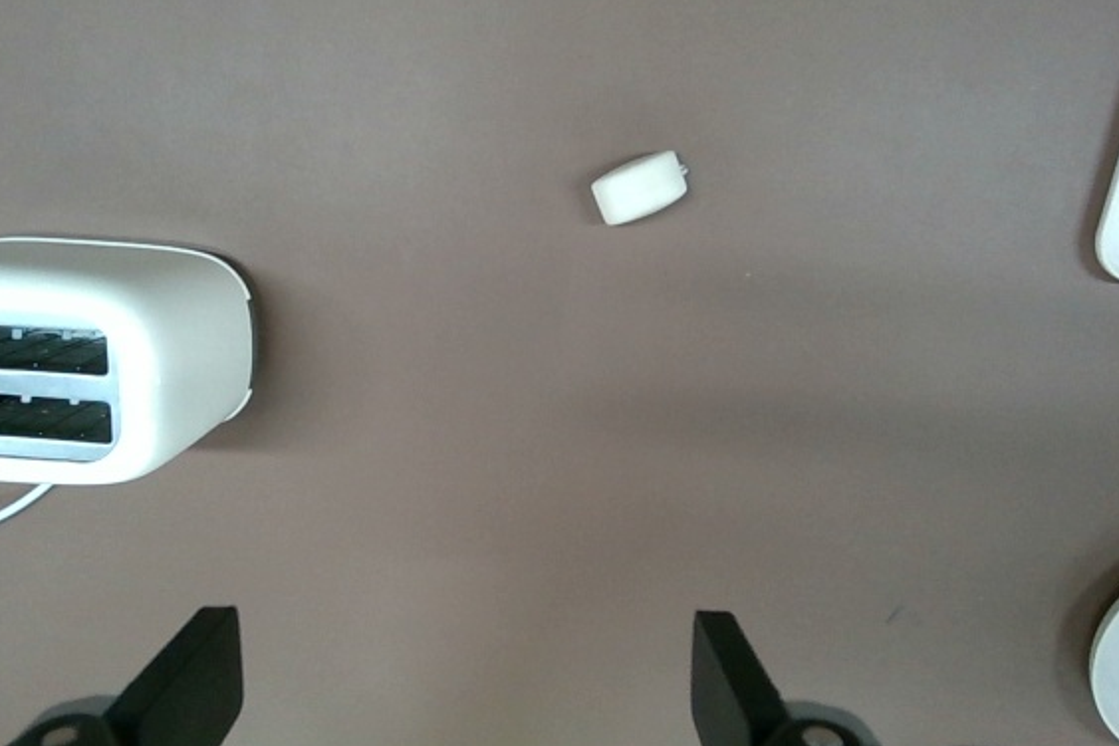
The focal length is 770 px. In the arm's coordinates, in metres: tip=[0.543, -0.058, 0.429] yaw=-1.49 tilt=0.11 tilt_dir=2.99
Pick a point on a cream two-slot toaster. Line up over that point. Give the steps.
Cream two-slot toaster: pixel (62, 364)
Spot straight below the gripper: (514, 336)
Error right in the image ≈ -0.275 m
Error up in the image ≈ 0.008 m (measured parallel to the ground, though from here the point appears below the landing spot)
Image right, in the arm's axes = (cos(yaw), sin(yaw)) = (cos(-1.49), sin(-1.49)) = (0.081, -0.997)
Image up, in the arm's axes = (-sin(yaw), cos(yaw)) = (0.997, 0.081)
Move = error right × image right + error up × image up = -0.275 × (0.081, -0.997) + 0.008 × (0.997, 0.081) = (-0.014, 0.275) m
Target = tip + move = (0.543, -0.058) + (-0.014, 0.275) = (0.529, 0.217) m
Distance to move = √((-0.014)² + 0.275²) = 0.275 m
Already lined up (within 0.02 m)? 0.275 ≥ 0.02, so no
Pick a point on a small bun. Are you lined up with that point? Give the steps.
Small bun: pixel (639, 191)
Spot straight below the gripper: (514, 336)
Error right in the image ≈ 0.089 m
Error up in the image ≈ 0.107 m
Image right, in the arm's axes = (cos(yaw), sin(yaw)) = (cos(-1.49), sin(-1.49)) = (0.081, -0.997)
Image up, in the arm's axes = (-sin(yaw), cos(yaw)) = (0.997, 0.081)
Move = error right × image right + error up × image up = 0.089 × (0.081, -0.997) + 0.107 × (0.997, 0.081) = (0.114, -0.080) m
Target = tip + move = (0.543, -0.058) + (0.114, -0.080) = (0.657, -0.138) m
Distance to move = √(0.114² + (-0.080)²) = 0.139 m
Lined up (within 0.02 m)? 0.139 ≥ 0.02, so no
